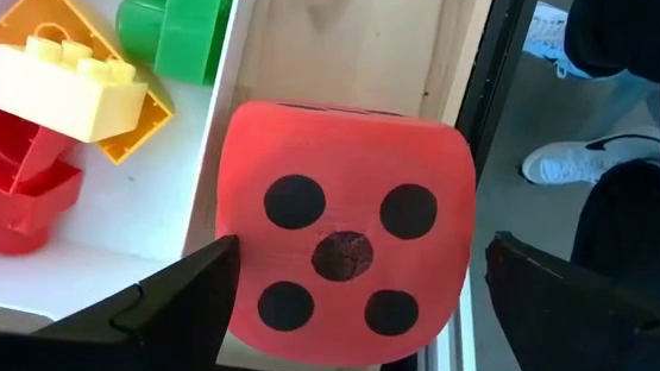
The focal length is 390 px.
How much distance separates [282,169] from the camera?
0.104m

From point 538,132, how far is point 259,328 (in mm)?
966

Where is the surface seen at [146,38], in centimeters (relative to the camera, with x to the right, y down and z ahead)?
(-6.7, -5.4, 13.9)

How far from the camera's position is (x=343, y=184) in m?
0.106

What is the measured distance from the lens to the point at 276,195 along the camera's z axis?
10.6 cm

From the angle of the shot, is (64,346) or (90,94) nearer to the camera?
(64,346)

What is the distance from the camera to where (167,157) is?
0.577ft

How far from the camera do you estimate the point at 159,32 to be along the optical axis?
5.38 inches

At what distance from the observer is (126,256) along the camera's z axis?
0.602 ft

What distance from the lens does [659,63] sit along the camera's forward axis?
0.427m

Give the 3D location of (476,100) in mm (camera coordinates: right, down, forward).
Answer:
(69, -40, 183)

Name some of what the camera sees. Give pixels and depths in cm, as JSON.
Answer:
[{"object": "red black-dotted die", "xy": [341, 244], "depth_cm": 11.1}]

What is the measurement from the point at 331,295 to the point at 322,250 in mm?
15

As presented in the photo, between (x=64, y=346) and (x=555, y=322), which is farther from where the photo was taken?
(x=555, y=322)

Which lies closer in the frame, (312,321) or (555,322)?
(555,322)

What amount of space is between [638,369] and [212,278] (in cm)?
7.9

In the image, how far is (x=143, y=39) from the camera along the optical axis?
0.456 feet

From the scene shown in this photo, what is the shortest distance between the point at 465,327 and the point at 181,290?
138 mm
